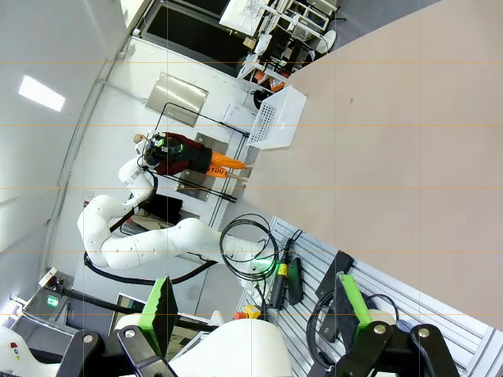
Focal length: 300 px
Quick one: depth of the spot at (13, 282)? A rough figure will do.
~9 ft.

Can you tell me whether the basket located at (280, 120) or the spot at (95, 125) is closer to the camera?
The basket located at (280, 120).

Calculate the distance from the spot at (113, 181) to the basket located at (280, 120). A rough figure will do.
~12 ft.

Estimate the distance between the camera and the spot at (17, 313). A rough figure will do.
~9 ft.

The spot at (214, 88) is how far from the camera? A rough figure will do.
~14 ft.

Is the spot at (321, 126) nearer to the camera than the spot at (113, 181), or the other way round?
The spot at (321, 126).

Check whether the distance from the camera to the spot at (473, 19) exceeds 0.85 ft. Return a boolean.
True

